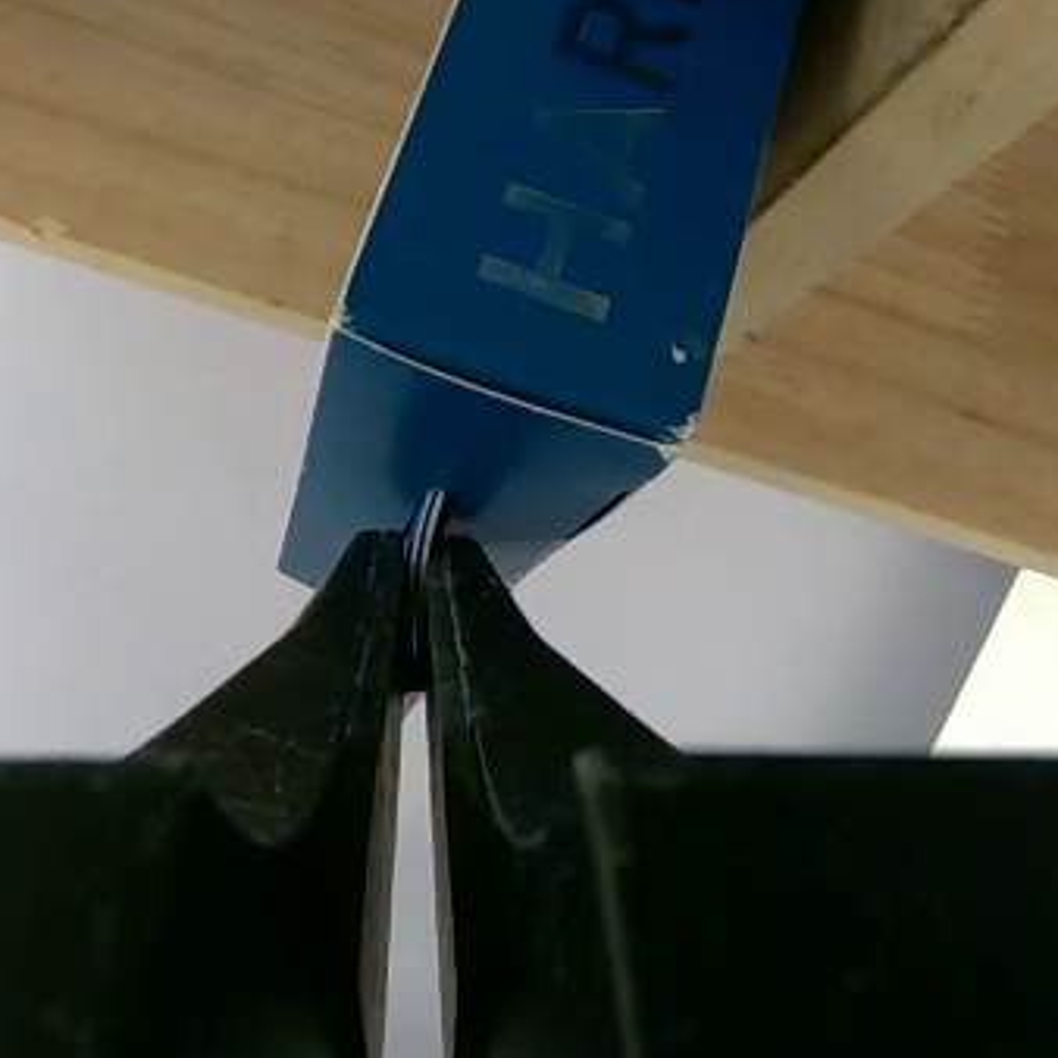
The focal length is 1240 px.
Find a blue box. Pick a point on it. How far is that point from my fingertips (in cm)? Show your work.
Where the fingertips would meet: pixel (395, 542), depth ≈ 14.9 cm
Blue box: pixel (539, 283), depth ≈ 11.5 cm
Forward = object depth - fingertip depth = 11.5 - 14.9 = -3.4 cm
Right of the fingertips ≈ 1.4 cm
Down from the fingertips ≈ -2.8 cm
Distance = sqrt(forward^2 + right^2 + down^2) = sqrt((-3.4)^2 + 1.4^2 + (-2.8)^2) = 4.6 cm
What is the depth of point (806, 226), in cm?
15.2
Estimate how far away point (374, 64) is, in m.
0.257
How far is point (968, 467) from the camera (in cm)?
25.3
